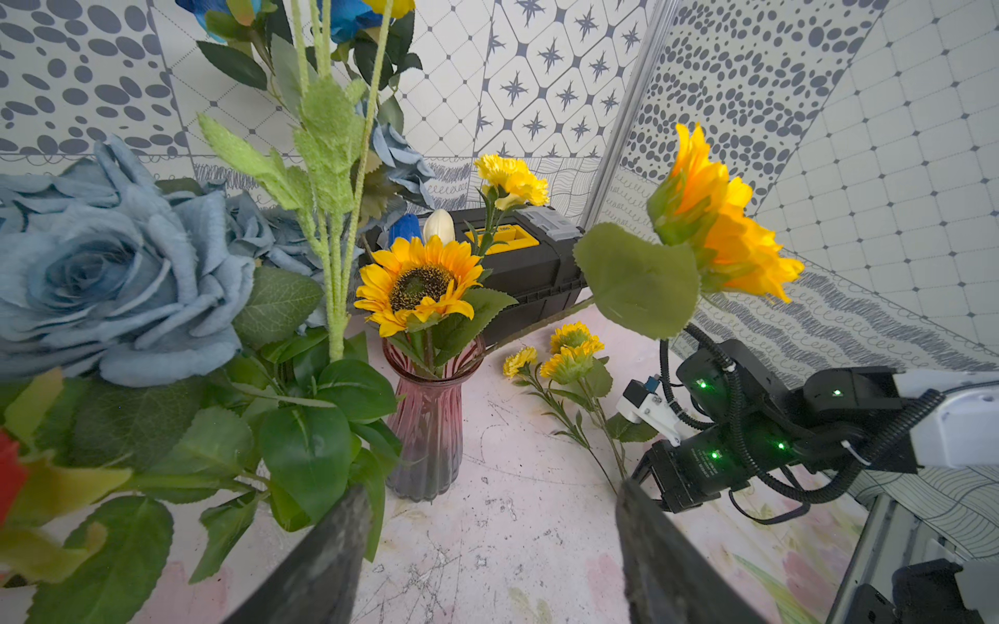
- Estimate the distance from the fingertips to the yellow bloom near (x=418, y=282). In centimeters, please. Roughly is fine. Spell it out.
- twenty centimetres
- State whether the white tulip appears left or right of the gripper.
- left
